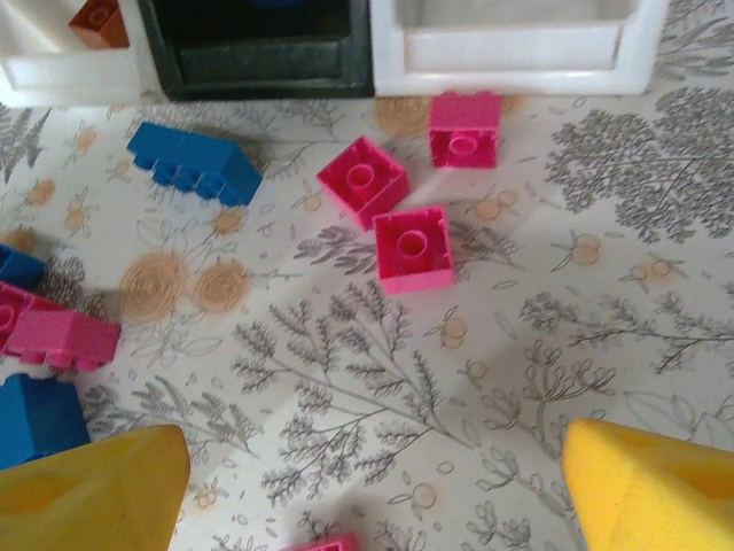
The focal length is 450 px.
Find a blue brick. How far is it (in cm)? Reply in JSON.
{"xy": [210, 167], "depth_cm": 22.0}
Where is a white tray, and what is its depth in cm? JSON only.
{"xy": [434, 46], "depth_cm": 20.3}
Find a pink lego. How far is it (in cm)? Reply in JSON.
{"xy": [362, 180], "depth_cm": 21.7}
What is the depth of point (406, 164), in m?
0.23
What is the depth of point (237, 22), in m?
0.29
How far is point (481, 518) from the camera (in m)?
0.17
